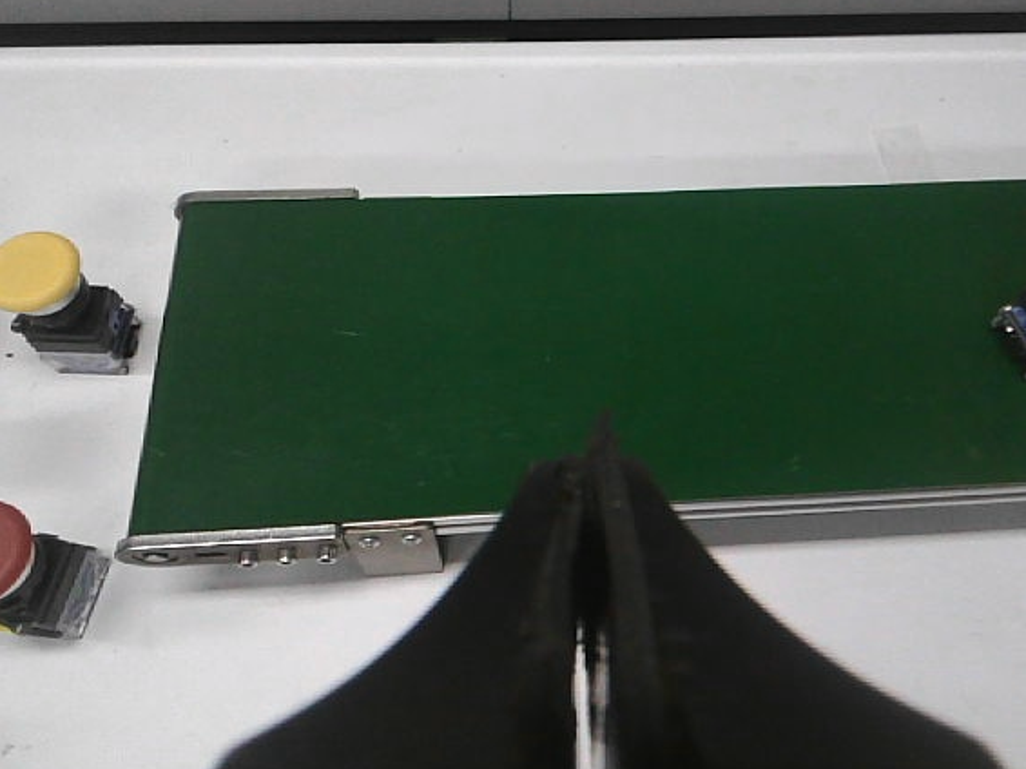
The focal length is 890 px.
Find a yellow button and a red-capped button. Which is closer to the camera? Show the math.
Yellow button: at (38, 263), depth ≈ 36.7 cm
Red-capped button: at (15, 532), depth ≈ 31.7 cm
Comparison: 31.7 < 36.7
Answer: red-capped button
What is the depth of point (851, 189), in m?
0.421
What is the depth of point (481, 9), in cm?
53.7
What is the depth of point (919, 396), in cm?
37.0
